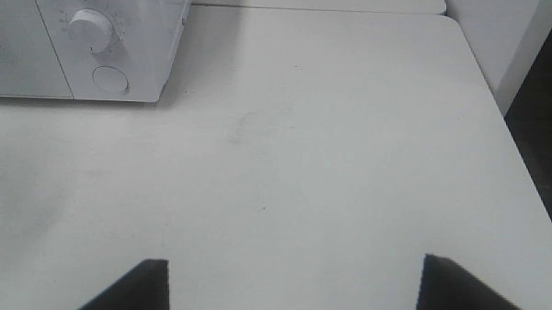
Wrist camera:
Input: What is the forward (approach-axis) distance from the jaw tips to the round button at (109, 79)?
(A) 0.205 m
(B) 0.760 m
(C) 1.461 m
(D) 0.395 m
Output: D
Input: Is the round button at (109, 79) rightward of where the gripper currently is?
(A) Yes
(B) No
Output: B
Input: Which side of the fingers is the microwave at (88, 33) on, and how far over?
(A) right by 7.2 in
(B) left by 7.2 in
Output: B
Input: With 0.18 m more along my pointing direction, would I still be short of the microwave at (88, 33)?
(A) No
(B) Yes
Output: B
